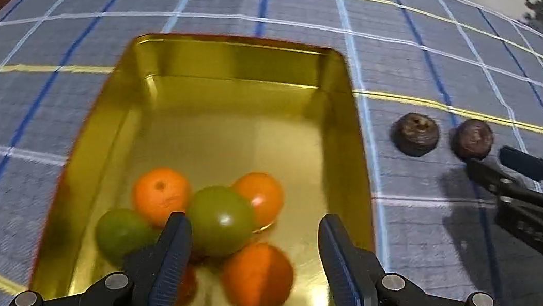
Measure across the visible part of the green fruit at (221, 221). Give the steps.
True size: about 3.7 cm
Opposite edges: (214, 186), (228, 255)
Size in pixels = sqrt((228 - 214)^2 + (255 - 186)^2) = 70 px
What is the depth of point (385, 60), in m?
0.323
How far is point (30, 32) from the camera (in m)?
0.335
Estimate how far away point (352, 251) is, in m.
0.091
